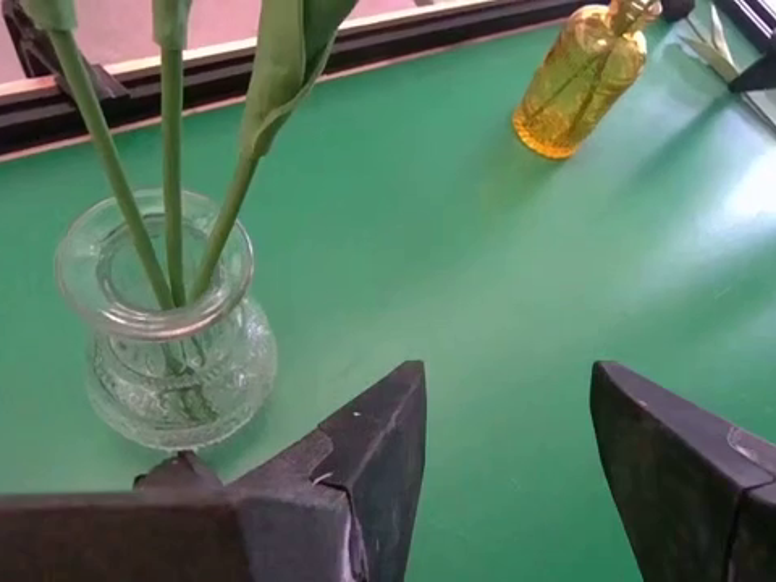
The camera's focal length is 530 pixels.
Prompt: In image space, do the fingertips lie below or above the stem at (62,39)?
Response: Below

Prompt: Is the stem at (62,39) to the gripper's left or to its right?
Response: Left

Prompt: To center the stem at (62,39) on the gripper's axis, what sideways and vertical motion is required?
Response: Left 0.093 m and up 0.069 m

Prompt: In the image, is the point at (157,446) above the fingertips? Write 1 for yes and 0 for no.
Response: 0

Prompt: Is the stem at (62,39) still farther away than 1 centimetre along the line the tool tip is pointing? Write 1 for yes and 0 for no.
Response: 1

